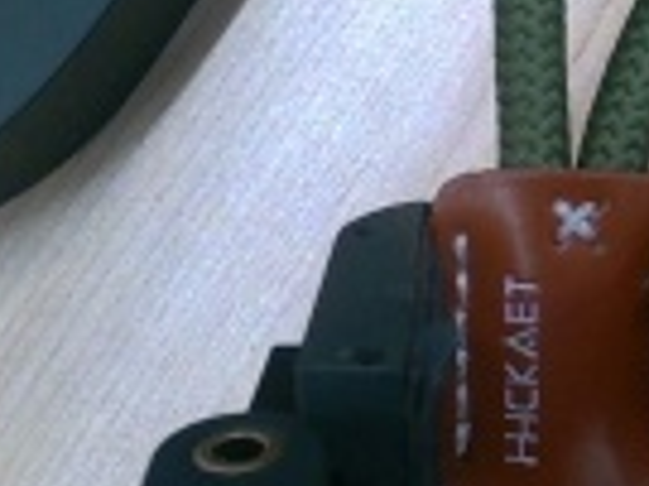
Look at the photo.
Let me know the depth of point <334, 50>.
19.8cm
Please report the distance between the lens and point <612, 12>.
19.2cm
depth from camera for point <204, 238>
19.9cm
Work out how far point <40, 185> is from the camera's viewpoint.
20.4cm
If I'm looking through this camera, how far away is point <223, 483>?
7.4cm
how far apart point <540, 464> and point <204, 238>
11.6cm
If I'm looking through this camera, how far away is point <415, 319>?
8.6cm
